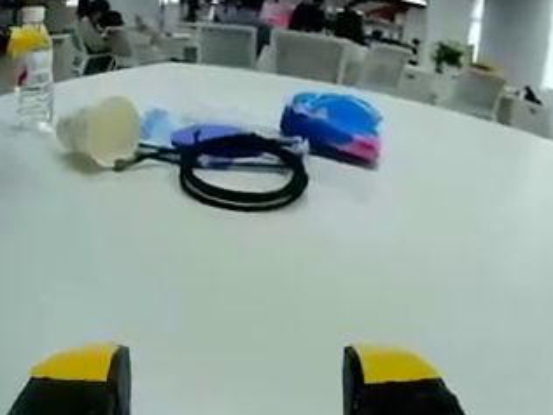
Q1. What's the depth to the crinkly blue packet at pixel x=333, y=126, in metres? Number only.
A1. 0.462

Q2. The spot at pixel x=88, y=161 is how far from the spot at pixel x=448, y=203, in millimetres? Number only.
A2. 415

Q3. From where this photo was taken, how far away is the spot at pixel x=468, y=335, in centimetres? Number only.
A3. 21.4

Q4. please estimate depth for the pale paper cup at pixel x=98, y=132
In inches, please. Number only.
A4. 13.5

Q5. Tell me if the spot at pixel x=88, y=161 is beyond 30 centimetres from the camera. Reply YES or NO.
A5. YES

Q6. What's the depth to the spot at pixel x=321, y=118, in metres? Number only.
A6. 0.468

